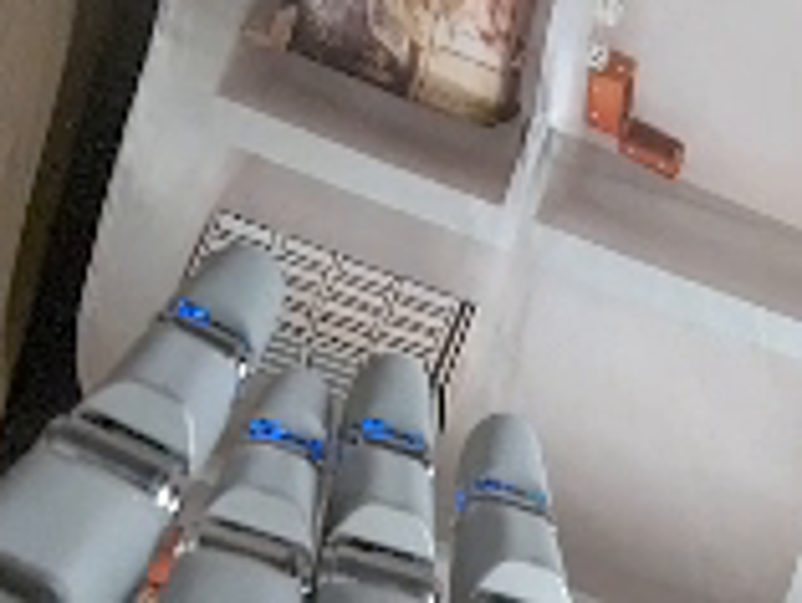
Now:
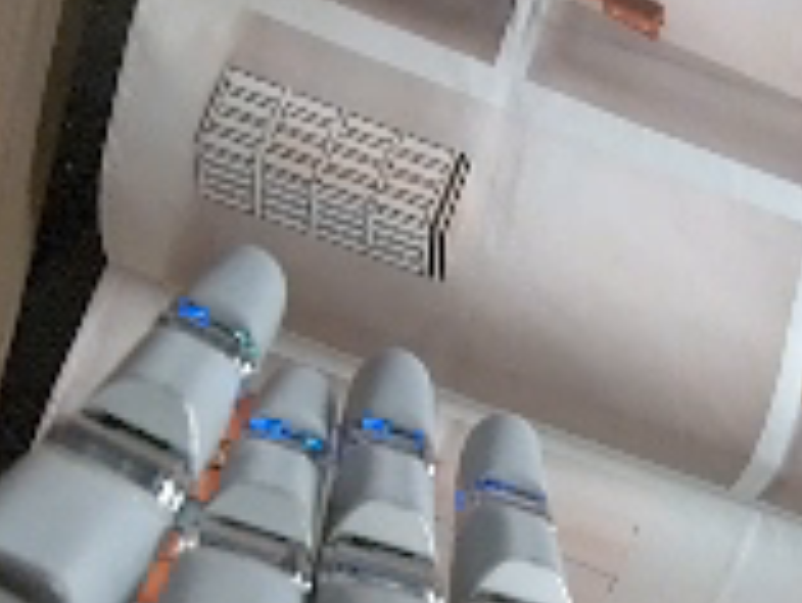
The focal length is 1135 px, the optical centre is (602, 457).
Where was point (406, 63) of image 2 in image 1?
[408, 205]
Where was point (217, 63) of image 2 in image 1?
[204, 206]
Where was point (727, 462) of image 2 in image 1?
out of view
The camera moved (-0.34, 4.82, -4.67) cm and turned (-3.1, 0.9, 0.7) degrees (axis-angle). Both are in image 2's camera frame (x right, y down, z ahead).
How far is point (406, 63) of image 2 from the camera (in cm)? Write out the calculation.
In image 1: (408, 205)
Lens distortion: small, but non-square pixels can throw off triangulation
Depth by eye ≈ 60.1 cm
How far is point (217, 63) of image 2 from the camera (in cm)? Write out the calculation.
In image 1: (204, 206)
Lens distortion: small, but non-square pixels can throw off triangulation
Depth by eye ≈ 57.9 cm
